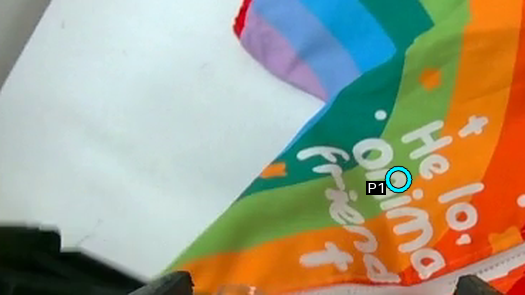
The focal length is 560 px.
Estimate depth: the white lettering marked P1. 37.2 cm
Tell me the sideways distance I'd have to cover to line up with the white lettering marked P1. 4.1 cm to the right
